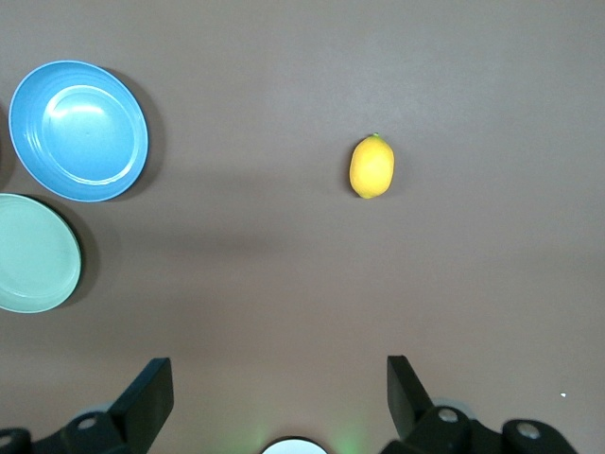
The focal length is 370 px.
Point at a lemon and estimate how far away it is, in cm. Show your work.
Location: (372, 161)
Endpoints: (371, 135), (371, 197)
Apparent span = 197 − 135 = 62 px
True span ≈ 8.6 cm
Distance from the camera = focal length × true span ÷ apparent span = 370 × 8.6 ÷ 62 = 51.3 cm
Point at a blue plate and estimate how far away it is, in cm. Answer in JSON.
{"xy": [77, 123], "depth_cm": 53.4}
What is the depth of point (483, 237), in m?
0.575
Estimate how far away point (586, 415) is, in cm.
64.5
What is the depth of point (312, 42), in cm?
51.5
